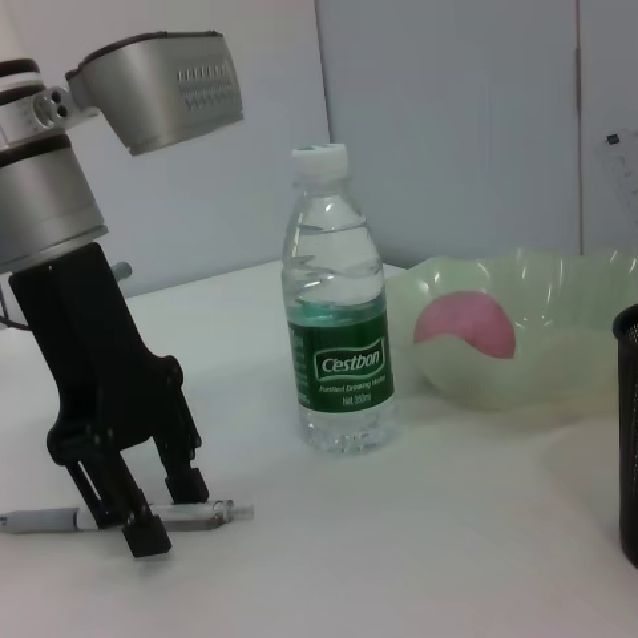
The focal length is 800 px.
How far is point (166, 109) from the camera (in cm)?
32.4
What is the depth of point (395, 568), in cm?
37.1
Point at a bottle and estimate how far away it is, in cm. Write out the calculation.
Position in the image: (335, 320)
Opposite edges: (319, 145), (350, 454)
Apparent size = sqrt((350 - 319)**2 + (454 - 145)**2) = 311 px
Physical size ~ 17.9 cm
Depth = focal length * physical size / apparent size = 800 * 17.9 / 311 = 46.0 cm
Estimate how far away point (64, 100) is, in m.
0.34
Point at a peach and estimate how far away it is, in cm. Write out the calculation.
Position in the image: (467, 326)
Opposite edges: (422, 312), (513, 329)
Apparent size = sqrt((513 - 422)**2 + (329 - 312)**2) = 93 px
Physical size ~ 6.1 cm
Depth = focal length * physical size / apparent size = 800 * 6.1 / 93 = 52.5 cm
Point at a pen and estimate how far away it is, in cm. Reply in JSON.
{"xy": [209, 511], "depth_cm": 42.5}
